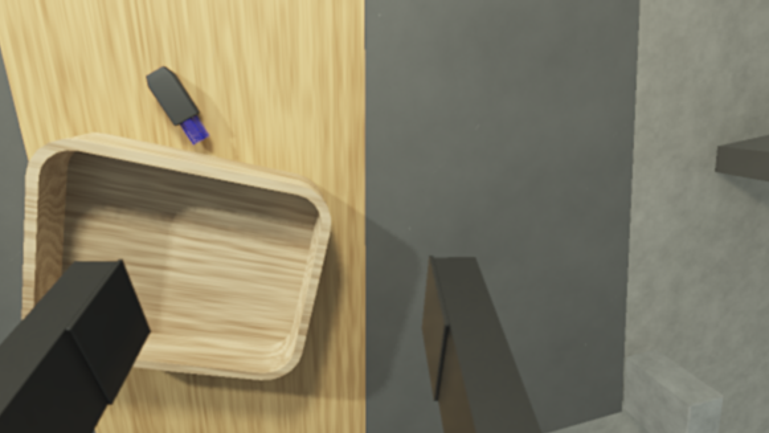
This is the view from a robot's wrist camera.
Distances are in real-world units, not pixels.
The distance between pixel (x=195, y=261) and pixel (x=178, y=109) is 4.1in.
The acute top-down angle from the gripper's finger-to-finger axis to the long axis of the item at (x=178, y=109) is 63°.
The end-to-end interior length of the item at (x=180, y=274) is 6.4in.
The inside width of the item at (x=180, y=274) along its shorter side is 5.2in.
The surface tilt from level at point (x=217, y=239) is 0°.
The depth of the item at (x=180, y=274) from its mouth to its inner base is 1.4in.
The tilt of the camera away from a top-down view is 20°.
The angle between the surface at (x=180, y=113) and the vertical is 89°.
